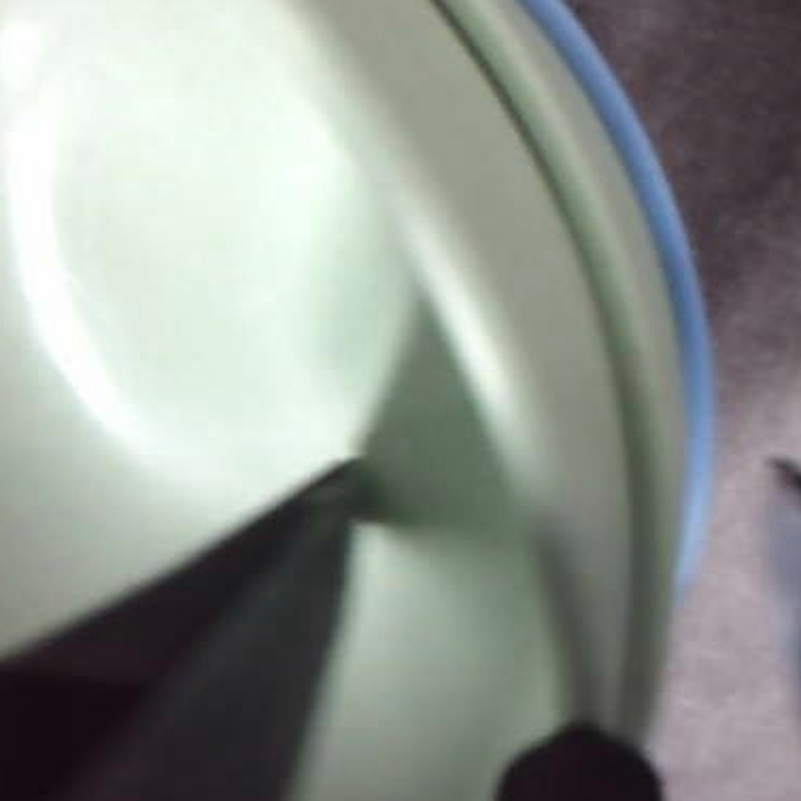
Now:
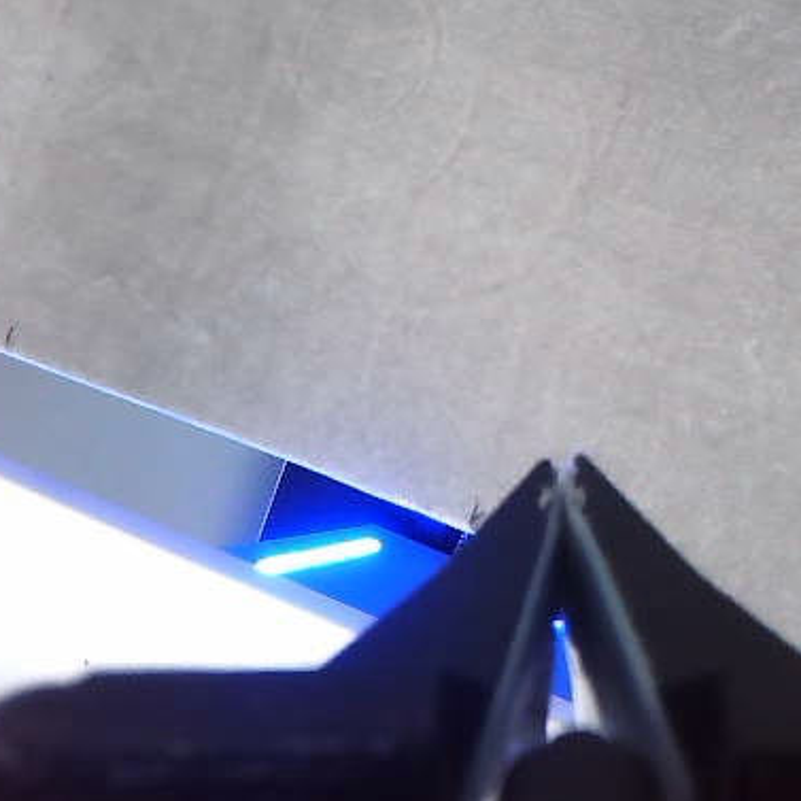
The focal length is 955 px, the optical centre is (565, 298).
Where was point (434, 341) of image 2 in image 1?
out of view
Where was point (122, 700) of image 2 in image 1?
on the gripper
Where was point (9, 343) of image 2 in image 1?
out of view
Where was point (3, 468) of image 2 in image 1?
out of view
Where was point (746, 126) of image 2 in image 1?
out of view
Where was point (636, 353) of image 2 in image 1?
out of view
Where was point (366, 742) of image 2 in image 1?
on the gripper
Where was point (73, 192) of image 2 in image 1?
out of view
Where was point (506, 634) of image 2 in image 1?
on the gripper
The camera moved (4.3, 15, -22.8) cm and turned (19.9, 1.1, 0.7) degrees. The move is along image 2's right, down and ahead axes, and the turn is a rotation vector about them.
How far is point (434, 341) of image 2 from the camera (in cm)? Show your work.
Same point in image 1: out of view, so can't triangulate
Estimated depth ≈ 37.2 cm
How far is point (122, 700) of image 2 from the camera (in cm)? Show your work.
Same point in image 1: it moves with the camera, so can't triangulate
Estimated depth ≈ 5.5 cm
